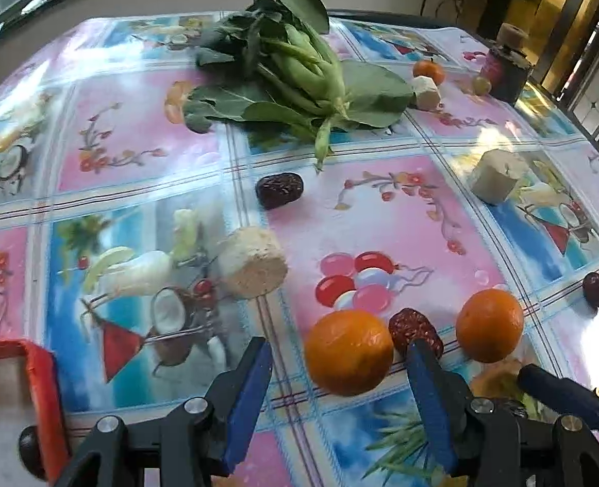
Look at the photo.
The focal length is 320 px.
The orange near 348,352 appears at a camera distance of eleven centimetres.
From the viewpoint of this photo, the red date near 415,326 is thirteen centimetres away.
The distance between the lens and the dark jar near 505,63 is twenty-four centimetres.
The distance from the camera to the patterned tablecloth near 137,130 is twenty centimetres.
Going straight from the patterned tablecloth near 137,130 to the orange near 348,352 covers twenty-one centimetres.
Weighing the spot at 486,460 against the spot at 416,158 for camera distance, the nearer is the spot at 486,460.
